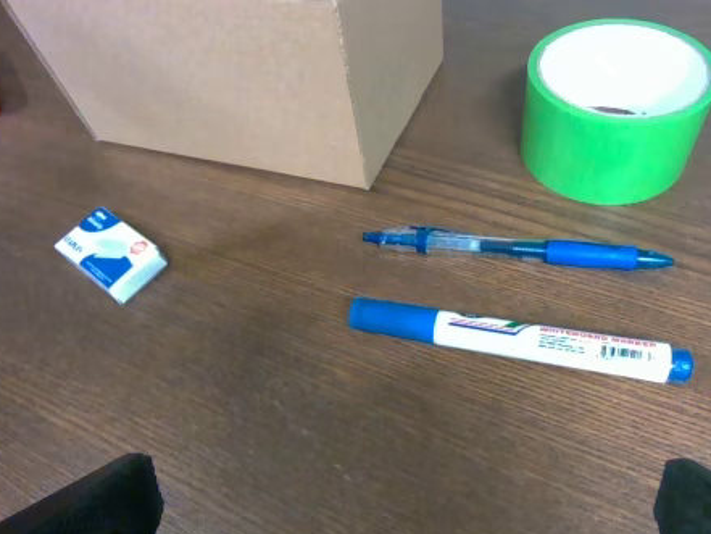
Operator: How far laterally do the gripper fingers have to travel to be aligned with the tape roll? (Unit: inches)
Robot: 4.7 inches to the right.
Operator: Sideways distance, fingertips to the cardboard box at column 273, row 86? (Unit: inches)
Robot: 2.6 inches to the left.
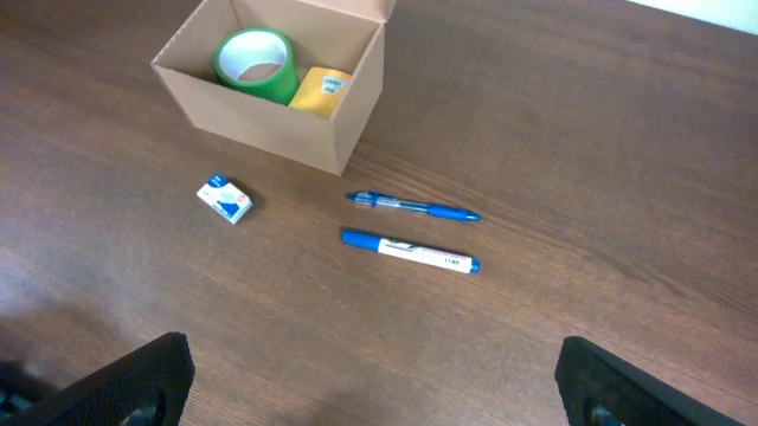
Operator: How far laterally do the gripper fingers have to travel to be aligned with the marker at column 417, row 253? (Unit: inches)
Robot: 1.6 inches to the right.
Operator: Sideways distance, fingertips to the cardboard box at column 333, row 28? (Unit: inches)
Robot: 2.0 inches to the left.
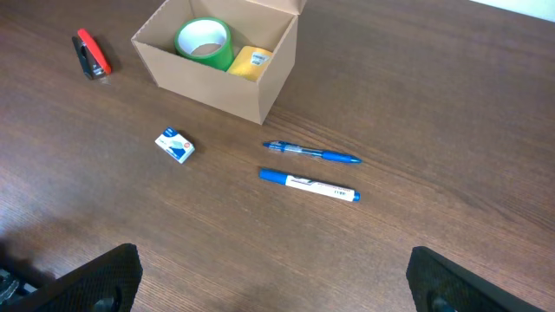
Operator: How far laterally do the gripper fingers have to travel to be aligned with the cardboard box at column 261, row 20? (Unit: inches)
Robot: 0.9 inches to the left.
